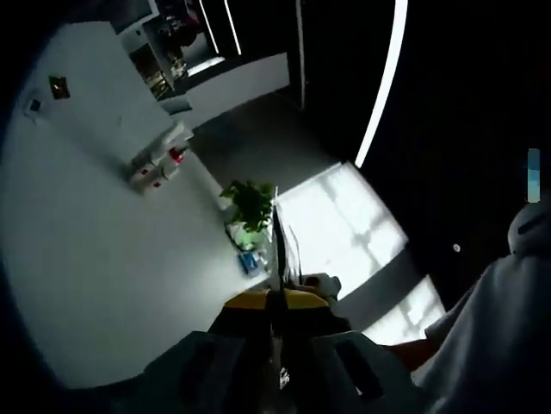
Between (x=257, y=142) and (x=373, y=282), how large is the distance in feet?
9.730

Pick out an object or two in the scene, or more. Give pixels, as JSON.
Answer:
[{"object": "pale sleeve", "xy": [491, 344]}]

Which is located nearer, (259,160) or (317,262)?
(317,262)

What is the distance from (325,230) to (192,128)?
2740mm

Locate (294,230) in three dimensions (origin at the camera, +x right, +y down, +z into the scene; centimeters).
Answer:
(23.0, 34.7, 263.4)

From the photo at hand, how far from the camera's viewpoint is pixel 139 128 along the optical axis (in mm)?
450

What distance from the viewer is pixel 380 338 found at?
6.102 ft

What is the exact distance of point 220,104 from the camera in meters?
2.587

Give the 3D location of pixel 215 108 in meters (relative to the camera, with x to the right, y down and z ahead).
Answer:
(-1.053, -1.634, 2.598)

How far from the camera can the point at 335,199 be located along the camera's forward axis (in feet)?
9.088

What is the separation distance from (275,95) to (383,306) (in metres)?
4.568

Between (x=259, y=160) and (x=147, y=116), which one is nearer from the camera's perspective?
(x=147, y=116)

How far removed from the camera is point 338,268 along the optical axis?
2362mm

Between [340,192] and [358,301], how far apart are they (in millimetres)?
1688

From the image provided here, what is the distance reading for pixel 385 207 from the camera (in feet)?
8.645

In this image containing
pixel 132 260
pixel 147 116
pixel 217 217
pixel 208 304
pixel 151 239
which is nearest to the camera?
pixel 132 260

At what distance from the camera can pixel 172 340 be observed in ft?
0.657

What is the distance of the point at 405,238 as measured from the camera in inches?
94.56
